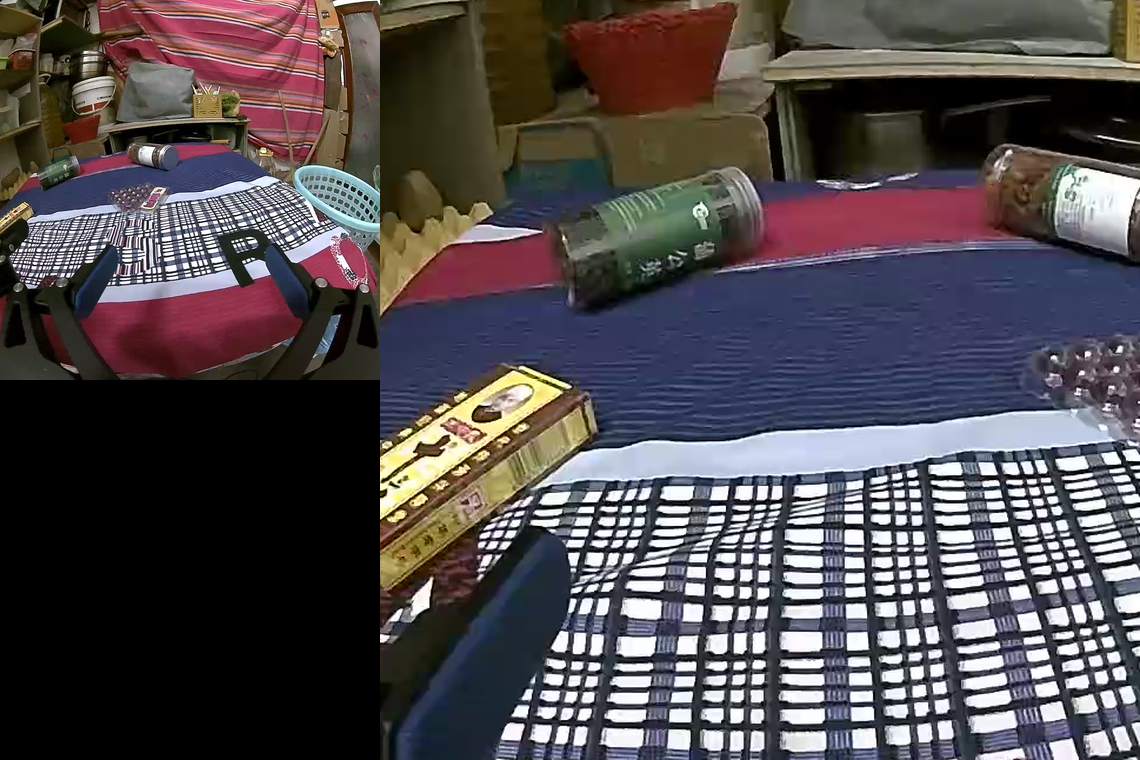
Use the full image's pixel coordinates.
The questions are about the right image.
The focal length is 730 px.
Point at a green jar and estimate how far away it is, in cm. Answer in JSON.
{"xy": [659, 234], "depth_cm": 42.2}
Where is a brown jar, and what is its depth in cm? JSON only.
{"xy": [1091, 207], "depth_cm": 42.6}
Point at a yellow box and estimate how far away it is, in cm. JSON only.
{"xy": [456, 473], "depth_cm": 24.5}
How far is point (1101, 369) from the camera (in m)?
0.308
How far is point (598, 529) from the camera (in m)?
0.247
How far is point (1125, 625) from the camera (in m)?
0.195
